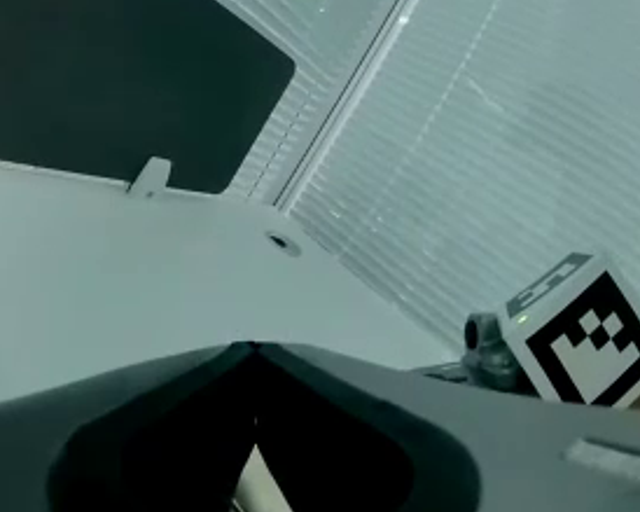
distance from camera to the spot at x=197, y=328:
30.6 cm
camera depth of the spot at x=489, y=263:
62.5 cm
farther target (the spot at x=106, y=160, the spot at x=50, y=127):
the spot at x=106, y=160
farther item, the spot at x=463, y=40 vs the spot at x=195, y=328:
the spot at x=463, y=40
